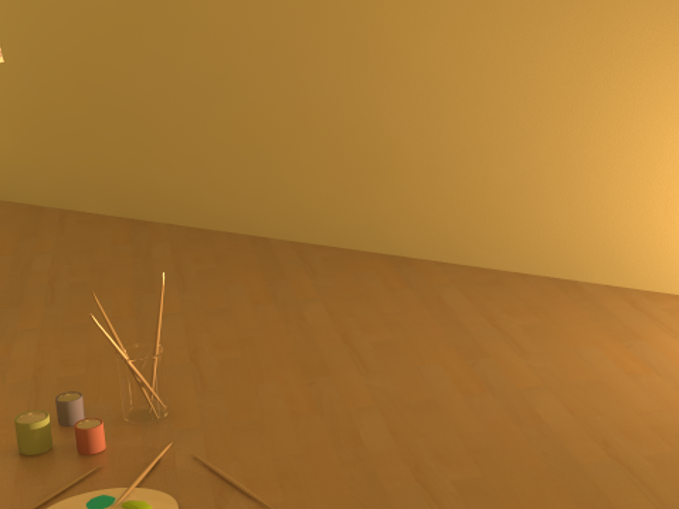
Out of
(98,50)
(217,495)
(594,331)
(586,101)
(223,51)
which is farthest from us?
(98,50)

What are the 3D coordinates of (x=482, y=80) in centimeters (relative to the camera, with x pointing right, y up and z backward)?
(41, 50, -358)

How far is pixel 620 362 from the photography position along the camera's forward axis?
298cm

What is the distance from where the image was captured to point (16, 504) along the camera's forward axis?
244cm

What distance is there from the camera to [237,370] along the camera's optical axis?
306 centimetres

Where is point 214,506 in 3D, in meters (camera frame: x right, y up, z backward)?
(-0.24, -0.48, -2.39)

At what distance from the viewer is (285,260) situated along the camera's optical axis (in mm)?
3939

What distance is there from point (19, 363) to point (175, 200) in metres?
1.33

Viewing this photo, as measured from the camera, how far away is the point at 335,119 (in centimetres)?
392

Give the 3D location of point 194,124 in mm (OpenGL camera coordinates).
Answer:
(-493, 444, -4261)

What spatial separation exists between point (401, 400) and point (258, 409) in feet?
1.05

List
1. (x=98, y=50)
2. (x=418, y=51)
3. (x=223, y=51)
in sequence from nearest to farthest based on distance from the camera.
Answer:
(x=418, y=51) → (x=223, y=51) → (x=98, y=50)

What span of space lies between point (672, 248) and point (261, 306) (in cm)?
113

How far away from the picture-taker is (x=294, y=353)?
3.15 m

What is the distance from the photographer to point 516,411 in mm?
2736

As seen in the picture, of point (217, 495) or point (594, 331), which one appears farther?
point (594, 331)

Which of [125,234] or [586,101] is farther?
[125,234]

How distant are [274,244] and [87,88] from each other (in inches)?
38.9

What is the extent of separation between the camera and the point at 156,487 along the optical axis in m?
2.48

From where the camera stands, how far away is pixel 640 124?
11.0ft

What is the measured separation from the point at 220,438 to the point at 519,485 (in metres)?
0.66

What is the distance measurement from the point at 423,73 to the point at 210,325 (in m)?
0.98

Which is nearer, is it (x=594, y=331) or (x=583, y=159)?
(x=594, y=331)
